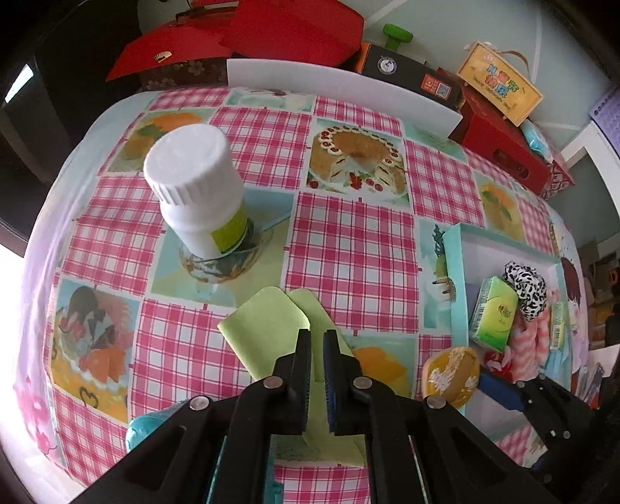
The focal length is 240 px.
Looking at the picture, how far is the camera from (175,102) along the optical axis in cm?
23.3

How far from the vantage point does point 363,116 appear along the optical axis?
0.886ft

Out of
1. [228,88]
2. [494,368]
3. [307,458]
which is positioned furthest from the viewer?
[228,88]

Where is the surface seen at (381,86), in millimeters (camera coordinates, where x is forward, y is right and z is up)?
(277, 105, 292)

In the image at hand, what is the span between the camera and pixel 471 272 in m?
0.226

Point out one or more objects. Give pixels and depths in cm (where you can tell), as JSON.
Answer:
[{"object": "yellow sign", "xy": [500, 83]}, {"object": "pale green cloth", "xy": [267, 333], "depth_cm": 17.7}]

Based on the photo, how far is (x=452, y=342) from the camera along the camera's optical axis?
19.4 centimetres

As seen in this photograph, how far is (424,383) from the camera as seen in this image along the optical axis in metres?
0.133

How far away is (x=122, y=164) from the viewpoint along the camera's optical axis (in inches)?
7.62

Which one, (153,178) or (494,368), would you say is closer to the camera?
(153,178)

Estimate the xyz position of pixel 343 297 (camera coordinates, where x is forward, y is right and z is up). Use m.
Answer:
(0.198, 0.025, -0.021)

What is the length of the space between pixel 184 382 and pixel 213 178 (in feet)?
0.509

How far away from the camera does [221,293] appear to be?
183mm

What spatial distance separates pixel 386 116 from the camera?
0.281m

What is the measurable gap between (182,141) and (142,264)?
0.418 ft

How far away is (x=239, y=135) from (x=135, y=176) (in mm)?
128

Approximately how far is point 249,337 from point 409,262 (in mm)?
160

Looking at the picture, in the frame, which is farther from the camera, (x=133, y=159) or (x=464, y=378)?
(x=133, y=159)
